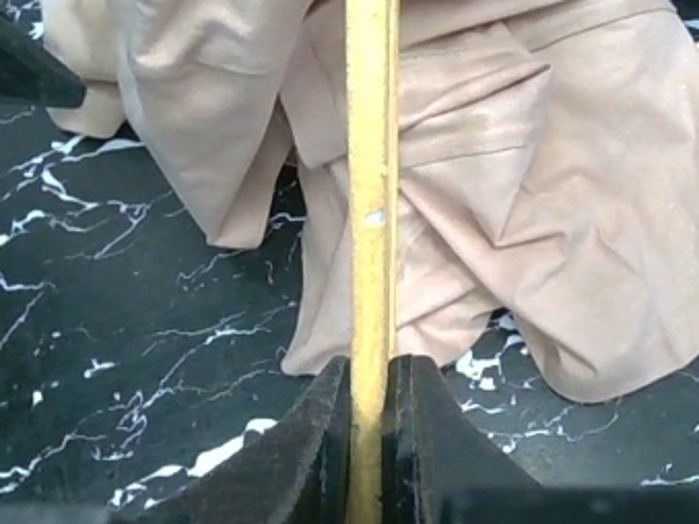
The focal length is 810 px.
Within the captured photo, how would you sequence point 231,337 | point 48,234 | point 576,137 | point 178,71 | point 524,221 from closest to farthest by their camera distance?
1. point 178,71
2. point 524,221
3. point 576,137
4. point 231,337
5. point 48,234

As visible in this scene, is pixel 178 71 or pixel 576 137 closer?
pixel 178 71

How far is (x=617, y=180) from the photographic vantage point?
0.411 meters

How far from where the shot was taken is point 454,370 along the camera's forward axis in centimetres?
41.2

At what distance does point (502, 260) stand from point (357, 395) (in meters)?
0.273

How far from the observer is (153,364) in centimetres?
43.5

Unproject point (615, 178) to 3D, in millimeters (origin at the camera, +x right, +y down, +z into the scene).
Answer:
(138, -43, 411)

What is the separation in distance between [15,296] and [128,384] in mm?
86

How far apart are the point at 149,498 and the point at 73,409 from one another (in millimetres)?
64

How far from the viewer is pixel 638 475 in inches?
14.97

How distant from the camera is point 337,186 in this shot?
0.401 m

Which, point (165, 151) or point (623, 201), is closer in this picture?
point (165, 151)

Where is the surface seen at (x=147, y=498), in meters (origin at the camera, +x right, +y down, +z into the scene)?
(-0.100, 0.117, 0.410)

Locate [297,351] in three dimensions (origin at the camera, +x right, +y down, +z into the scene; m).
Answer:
(-0.024, 0.044, 0.398)

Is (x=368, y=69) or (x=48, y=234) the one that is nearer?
(x=368, y=69)

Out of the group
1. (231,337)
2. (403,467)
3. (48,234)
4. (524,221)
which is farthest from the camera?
(48,234)

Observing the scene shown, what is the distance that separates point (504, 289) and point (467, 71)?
4.03 inches

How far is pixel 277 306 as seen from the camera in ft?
1.436

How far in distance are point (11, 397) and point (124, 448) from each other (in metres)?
0.070

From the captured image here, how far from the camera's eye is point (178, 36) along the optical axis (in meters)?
0.338

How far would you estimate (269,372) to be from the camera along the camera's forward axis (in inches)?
16.73

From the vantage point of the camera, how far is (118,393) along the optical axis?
432 mm

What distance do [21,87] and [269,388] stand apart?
224 millimetres
